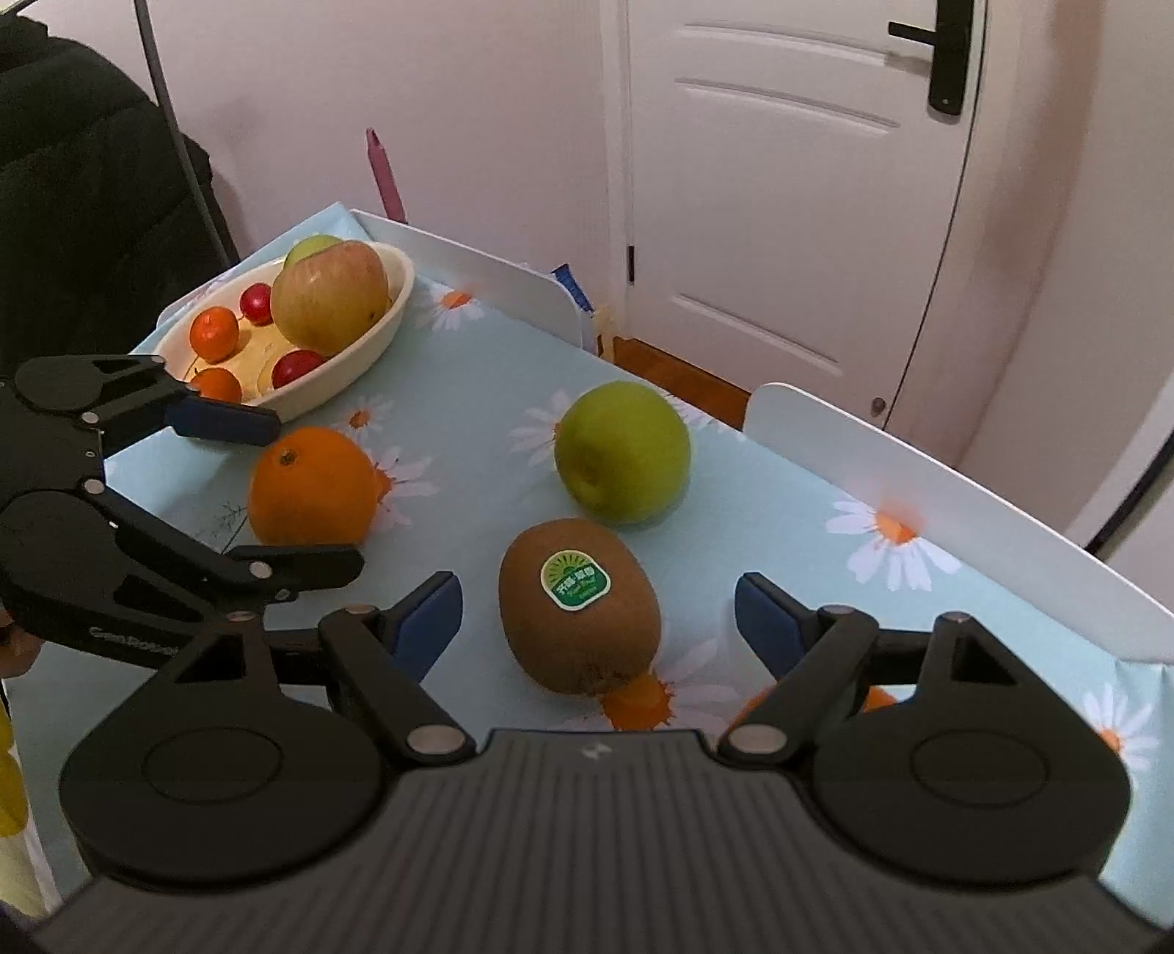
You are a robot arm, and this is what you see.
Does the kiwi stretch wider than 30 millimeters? Yes
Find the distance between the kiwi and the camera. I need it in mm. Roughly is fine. 155 millimeters
